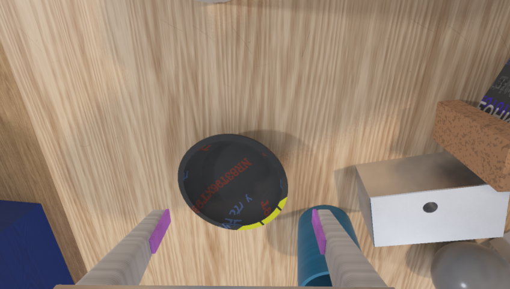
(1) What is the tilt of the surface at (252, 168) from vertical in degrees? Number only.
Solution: 90
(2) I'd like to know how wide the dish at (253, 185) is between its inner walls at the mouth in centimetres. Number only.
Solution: 7
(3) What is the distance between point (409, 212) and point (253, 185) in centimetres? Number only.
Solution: 11
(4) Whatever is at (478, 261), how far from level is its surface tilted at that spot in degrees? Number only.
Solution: 77
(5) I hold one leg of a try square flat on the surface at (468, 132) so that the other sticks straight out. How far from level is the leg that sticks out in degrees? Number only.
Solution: 0
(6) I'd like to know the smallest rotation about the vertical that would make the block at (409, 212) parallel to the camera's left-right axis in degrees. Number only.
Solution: 14
